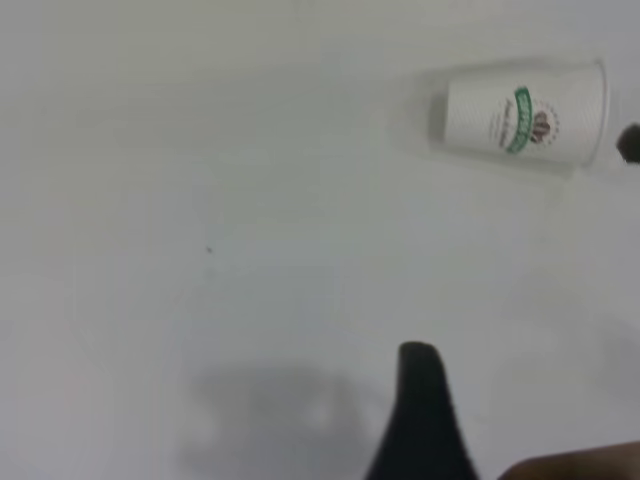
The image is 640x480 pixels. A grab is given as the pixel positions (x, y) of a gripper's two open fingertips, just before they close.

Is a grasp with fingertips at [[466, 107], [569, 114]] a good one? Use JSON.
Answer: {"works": false, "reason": "too_narrow"}

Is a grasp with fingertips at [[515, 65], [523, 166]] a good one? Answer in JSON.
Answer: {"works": true}

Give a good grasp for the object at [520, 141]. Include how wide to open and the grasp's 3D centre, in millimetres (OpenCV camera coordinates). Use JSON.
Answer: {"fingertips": [[511, 162], [532, 64]], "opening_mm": 89, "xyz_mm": [160, -110, 506]}

